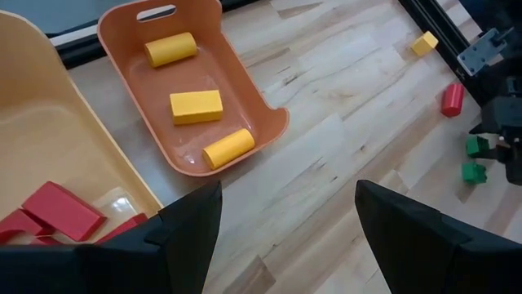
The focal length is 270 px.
Which edge of the image, right or left, should be trimmed inward to remove the red block seen at 53,203 while keeping the yellow block seen at 236,144?
=> left
After img = np.fliplr(img), which side of the yellow block seen at 236,144 is the red block seen at 53,203 on, right or left?
=> right
